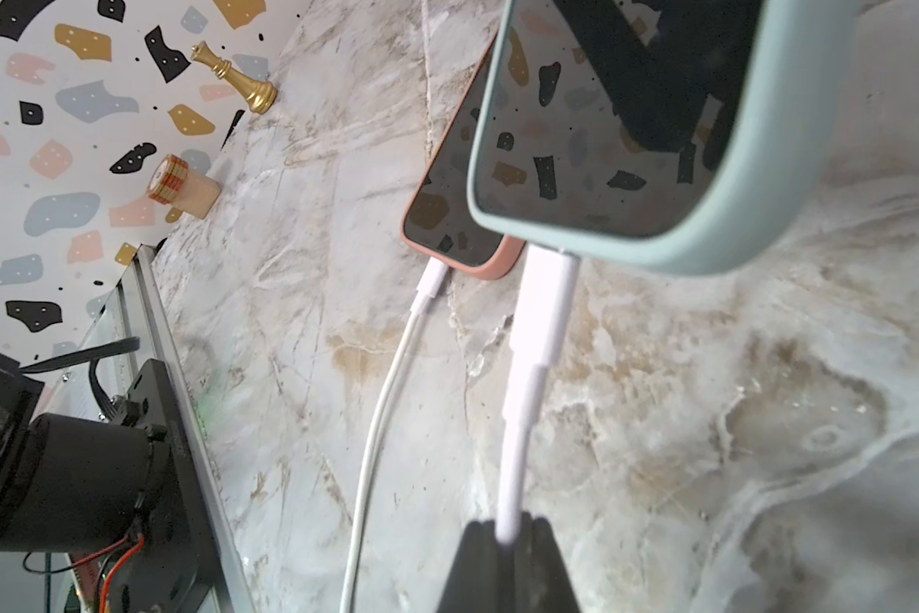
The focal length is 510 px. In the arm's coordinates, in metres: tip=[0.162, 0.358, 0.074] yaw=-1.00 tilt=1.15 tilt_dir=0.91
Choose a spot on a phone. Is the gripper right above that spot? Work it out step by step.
Phone: at (442, 230)
Going straight down, the gripper lands at: (644, 565)
Error right in the image ≈ -0.071 m
Error up in the image ≈ 0.121 m
Image right, in the arm's axes = (cos(yaw), sin(yaw)) = (cos(-1.00), sin(-1.00)) = (0.540, -0.841)
Image up, in the arm's axes = (-sin(yaw), cos(yaw)) = (0.841, 0.540)
Move = error right * image right + error up * image up = -0.071 * (0.540, -0.841) + 0.121 * (0.841, 0.540) = (0.063, 0.125) m
Goal = tip + move = (0.162, 0.358) + (0.063, 0.125) = (0.225, 0.483) m
Length of the move = sqrt(0.063^2 + 0.125^2) = 0.140 m
Lined up (within 0.02 m)? 0.140 >= 0.02, so no
